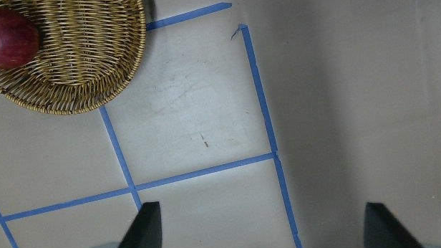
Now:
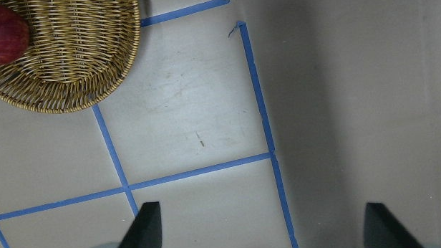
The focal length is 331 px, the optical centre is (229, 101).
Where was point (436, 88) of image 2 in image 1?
[436, 88]
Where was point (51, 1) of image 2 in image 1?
[60, 6]
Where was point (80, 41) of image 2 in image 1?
[88, 44]
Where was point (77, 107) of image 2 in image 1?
[85, 108]
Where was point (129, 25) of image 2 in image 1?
[135, 29]
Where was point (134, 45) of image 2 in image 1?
[140, 48]
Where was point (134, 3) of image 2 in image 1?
[140, 7]
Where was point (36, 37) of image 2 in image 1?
[46, 41]
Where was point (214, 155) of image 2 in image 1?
[218, 156]
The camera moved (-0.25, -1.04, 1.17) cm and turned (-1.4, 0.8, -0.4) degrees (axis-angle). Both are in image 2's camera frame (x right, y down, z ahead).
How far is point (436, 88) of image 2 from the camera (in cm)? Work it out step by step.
Match in image 1: (436, 88)
Lens distortion: small
With the camera's turn undone = (436, 88) rotated by (1.4, -0.8, 0.4) degrees = (430, 81)
Disparity in y = 81 - 88 = -7 px, too small to triangulate
Estimated depth ≈ 48.0 cm
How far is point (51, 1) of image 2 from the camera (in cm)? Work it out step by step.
Match in image 1: (60, 6)
Lens distortion: small
With the camera's turn undone = (60, 6) rotated by (1.4, -0.8, 0.4) degrees = (54, -5)
Disparity in y = -5 - 1 = -6 px, too small to triangulate
Estimated depth ≈ 43.4 cm
